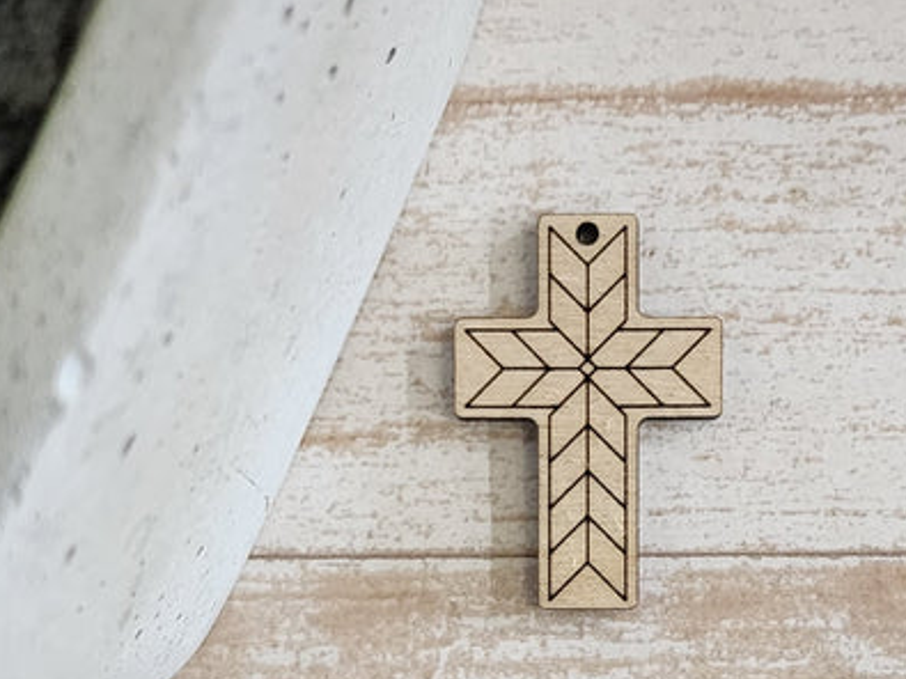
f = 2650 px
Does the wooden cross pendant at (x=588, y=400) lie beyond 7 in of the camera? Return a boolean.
true
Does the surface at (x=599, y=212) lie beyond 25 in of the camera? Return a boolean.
false
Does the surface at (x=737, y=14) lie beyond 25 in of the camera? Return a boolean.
false
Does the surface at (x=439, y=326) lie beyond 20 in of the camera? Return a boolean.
false
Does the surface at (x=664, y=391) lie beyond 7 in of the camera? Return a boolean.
true
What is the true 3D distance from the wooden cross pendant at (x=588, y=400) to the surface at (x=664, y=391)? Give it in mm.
8 mm
